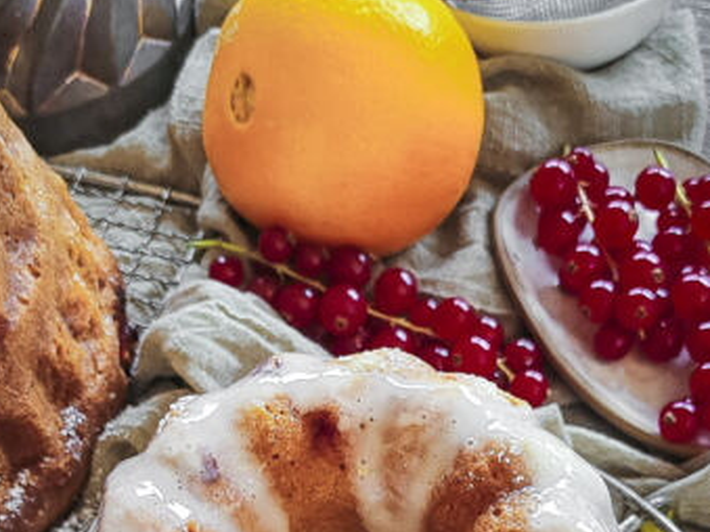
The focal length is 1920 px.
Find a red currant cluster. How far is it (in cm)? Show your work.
Location: (378, 311)
Opposite edges: (202, 244), (545, 378)
Span in the image = √((545 - 202)² + (378 - 244)²) = 368 px
Physical span ≈ 10.6 cm
Depth = focal length · physical span / span in the image = 1920 · 10.6 / 368 = 55.3 cm
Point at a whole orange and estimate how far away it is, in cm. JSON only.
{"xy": [342, 105], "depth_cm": 51.6}
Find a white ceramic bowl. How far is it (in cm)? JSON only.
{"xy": [597, 26], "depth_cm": 57.7}
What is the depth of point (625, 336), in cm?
53.8
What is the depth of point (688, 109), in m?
0.59
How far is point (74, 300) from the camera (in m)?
0.53
